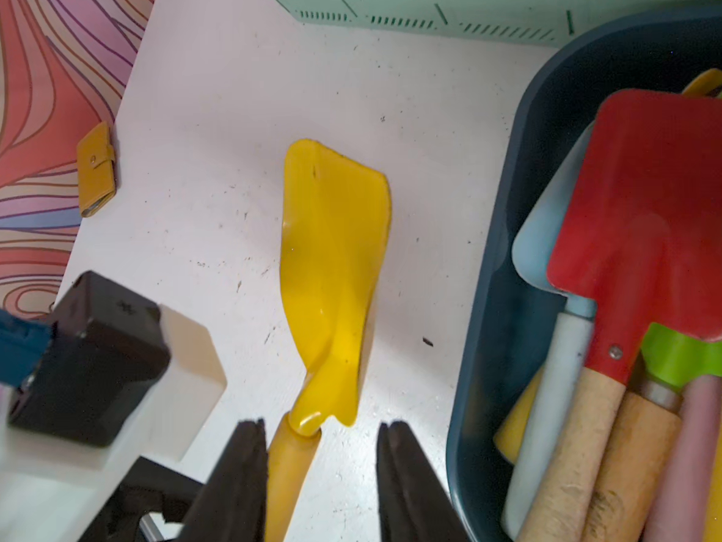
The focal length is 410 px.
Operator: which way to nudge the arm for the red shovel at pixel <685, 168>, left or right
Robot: It's right for the red shovel at pixel <685, 168>.
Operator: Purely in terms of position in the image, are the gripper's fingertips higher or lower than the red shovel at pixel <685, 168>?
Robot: The gripper's fingertips are lower in the image.
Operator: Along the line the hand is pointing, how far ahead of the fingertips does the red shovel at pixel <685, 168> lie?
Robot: About 101 mm along the axis.
